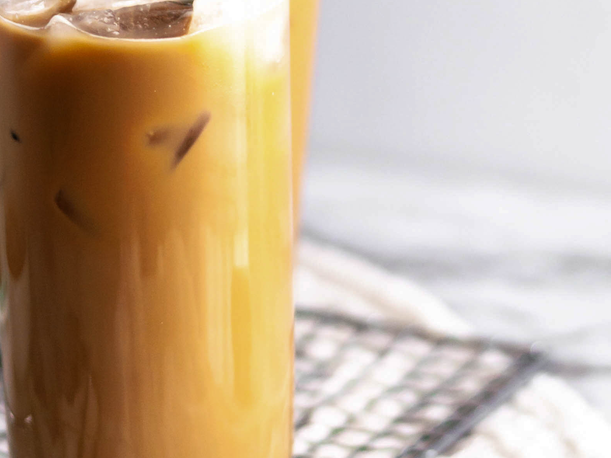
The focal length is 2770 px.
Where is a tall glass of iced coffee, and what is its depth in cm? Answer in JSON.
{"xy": [140, 223], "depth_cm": 59.1}
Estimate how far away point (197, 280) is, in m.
0.596
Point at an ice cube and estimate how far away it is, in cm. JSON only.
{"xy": [130, 2], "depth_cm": 59.0}
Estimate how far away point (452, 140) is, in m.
0.886
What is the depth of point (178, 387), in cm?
60.0
